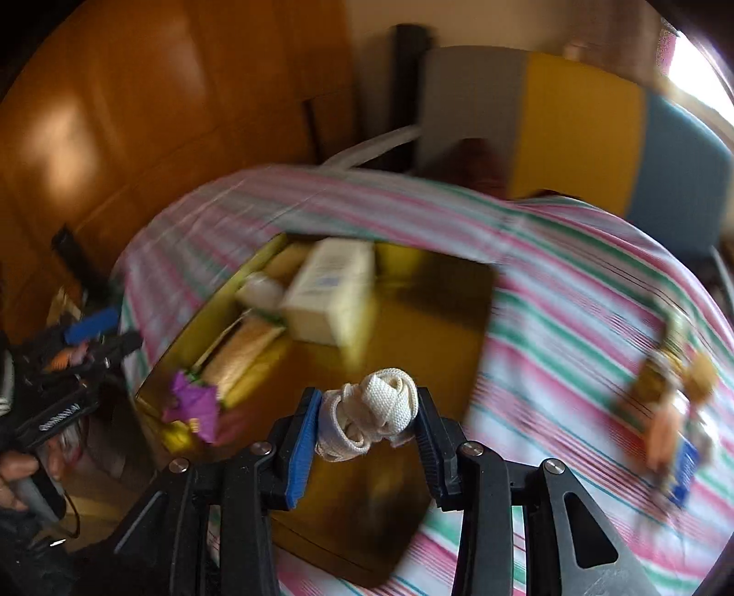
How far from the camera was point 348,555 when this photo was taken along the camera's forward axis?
156 mm

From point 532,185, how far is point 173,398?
0.984 m

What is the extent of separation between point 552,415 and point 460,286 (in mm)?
158

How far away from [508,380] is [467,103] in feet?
2.978

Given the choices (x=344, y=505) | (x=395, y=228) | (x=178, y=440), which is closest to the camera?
(x=344, y=505)

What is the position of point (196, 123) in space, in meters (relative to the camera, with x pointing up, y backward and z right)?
(0.686, -0.669, -0.585)

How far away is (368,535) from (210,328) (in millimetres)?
259

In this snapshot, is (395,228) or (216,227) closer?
(395,228)

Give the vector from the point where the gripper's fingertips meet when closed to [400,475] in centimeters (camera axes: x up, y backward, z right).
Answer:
(-8.1, -6.3, 2.6)

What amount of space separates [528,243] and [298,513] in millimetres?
417

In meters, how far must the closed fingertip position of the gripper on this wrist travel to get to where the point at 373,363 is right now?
0.129

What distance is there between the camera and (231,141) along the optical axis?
0.814m

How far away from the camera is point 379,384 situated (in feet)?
0.329

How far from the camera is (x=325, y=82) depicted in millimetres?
942

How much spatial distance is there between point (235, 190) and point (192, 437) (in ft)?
2.104

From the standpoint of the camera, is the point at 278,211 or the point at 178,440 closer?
the point at 178,440

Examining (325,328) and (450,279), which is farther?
(450,279)

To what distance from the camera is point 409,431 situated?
103mm

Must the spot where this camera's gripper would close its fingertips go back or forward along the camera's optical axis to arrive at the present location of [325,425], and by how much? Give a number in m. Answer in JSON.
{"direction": "back", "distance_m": 0.028}

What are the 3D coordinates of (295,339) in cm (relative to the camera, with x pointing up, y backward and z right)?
(-1.8, -28.4, -7.2)

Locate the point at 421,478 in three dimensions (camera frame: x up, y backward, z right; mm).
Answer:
(-119, -187, 43)

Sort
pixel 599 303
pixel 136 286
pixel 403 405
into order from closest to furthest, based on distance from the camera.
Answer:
pixel 403 405, pixel 599 303, pixel 136 286

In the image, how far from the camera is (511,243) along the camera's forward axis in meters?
0.346

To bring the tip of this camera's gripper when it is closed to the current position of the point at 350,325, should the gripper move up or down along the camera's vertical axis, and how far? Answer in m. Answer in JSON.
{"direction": "up", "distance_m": 0.033}

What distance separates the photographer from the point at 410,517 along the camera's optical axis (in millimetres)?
170

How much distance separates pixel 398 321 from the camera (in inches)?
11.24

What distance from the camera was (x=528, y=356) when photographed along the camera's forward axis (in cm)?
23.9
